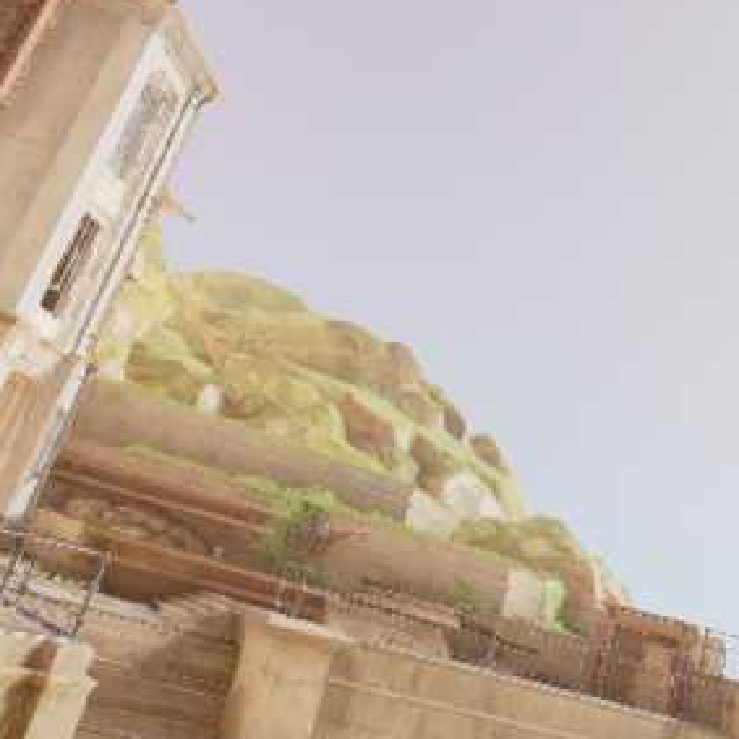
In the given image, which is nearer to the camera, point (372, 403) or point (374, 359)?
point (372, 403)

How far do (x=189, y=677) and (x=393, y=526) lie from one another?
955cm

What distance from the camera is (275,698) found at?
14188mm

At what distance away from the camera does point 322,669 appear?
14550mm

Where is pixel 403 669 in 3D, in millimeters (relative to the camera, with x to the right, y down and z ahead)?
(717, 5233, 15842)

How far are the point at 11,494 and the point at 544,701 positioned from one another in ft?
40.5

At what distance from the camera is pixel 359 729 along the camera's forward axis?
15402 millimetres

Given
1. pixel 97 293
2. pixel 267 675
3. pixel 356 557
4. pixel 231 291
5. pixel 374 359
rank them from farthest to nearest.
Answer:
pixel 231 291, pixel 374 359, pixel 356 557, pixel 97 293, pixel 267 675

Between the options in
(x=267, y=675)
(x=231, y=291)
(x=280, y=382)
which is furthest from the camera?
(x=231, y=291)

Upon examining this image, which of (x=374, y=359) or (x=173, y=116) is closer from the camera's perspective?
(x=173, y=116)

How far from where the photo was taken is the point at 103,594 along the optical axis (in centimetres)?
1945

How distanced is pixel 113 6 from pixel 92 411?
10.5m

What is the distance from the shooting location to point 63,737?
10301mm

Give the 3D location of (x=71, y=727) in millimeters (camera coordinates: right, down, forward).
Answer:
(-3236, 3878, 10372)

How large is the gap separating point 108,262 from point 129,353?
885 cm

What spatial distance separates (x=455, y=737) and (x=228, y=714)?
14.0 feet

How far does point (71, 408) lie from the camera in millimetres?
20856

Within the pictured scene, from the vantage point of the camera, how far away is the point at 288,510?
23152mm

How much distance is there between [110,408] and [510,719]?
42.9 feet

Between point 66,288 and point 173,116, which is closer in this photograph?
point 66,288

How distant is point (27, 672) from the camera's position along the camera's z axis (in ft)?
32.7

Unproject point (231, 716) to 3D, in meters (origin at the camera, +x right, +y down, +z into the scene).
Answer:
(-2.09, 5.39, 14.53)

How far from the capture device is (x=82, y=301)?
21.0m
